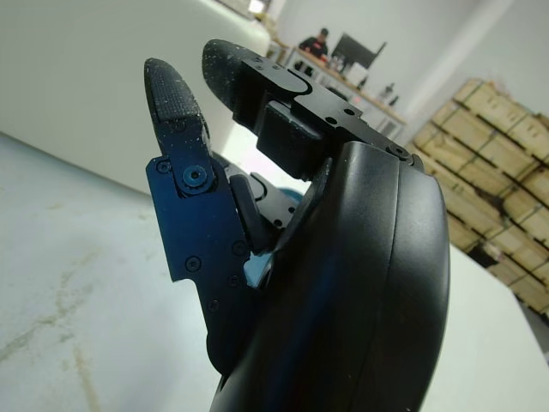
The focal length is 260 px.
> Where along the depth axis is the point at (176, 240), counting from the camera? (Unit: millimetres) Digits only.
71
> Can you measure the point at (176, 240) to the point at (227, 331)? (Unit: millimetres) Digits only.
28
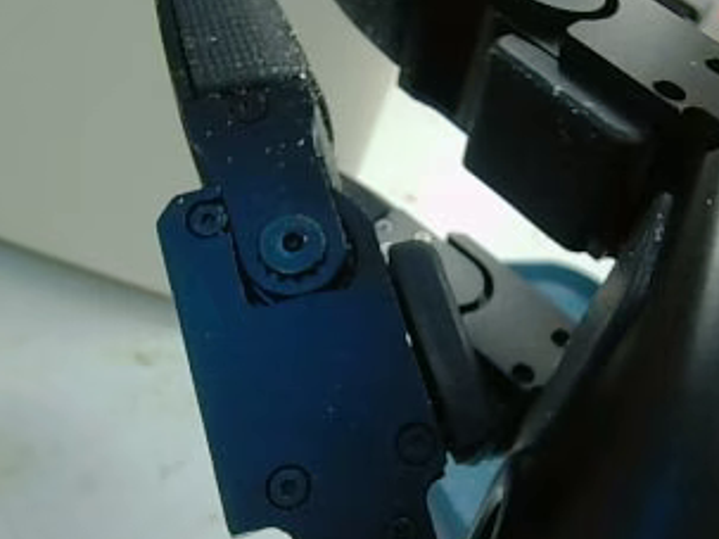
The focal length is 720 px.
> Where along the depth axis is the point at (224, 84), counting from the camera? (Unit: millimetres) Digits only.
82
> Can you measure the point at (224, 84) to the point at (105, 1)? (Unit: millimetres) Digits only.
134
